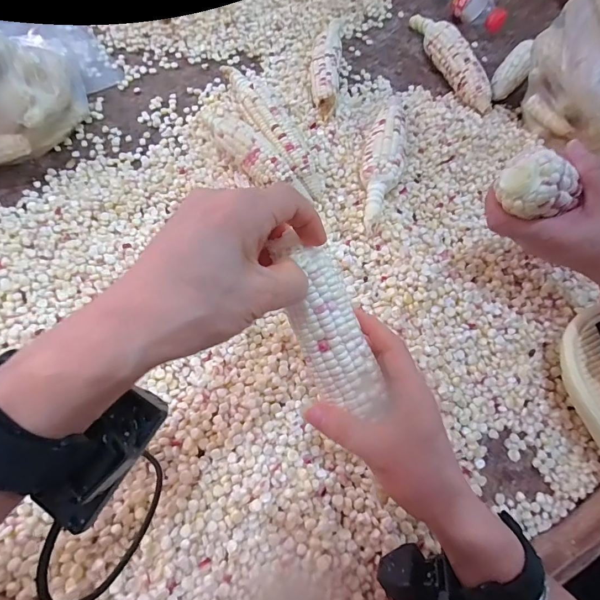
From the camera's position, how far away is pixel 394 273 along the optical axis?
42.3 centimetres

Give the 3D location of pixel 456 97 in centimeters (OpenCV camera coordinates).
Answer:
(24.3, -31.4, 59.2)

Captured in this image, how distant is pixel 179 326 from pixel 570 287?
1.473ft

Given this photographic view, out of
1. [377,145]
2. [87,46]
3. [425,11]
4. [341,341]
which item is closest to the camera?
[341,341]

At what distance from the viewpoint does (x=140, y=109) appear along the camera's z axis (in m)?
0.550

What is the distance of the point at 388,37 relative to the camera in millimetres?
660

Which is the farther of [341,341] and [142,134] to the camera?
[142,134]

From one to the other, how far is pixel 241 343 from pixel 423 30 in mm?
618

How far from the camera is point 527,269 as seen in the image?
16.94 inches

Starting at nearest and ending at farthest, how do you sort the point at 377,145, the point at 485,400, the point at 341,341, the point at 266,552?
the point at 341,341
the point at 266,552
the point at 485,400
the point at 377,145

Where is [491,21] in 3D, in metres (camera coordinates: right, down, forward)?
(0.328, -0.475, 0.654)

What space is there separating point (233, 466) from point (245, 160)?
328 millimetres

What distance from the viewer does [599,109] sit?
1.435 ft

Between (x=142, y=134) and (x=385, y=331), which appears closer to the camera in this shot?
(x=385, y=331)

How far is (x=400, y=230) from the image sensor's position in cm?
44.5

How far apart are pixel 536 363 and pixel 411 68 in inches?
20.13

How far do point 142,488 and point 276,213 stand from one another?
0.288m

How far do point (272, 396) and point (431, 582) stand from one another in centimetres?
19.0

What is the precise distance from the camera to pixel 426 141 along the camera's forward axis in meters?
0.511

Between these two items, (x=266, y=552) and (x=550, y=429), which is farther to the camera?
(x=550, y=429)

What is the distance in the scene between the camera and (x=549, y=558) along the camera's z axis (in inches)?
12.73

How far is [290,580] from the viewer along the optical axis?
0.304 metres

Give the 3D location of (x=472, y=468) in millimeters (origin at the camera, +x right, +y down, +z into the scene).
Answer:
(169, 166, 364)
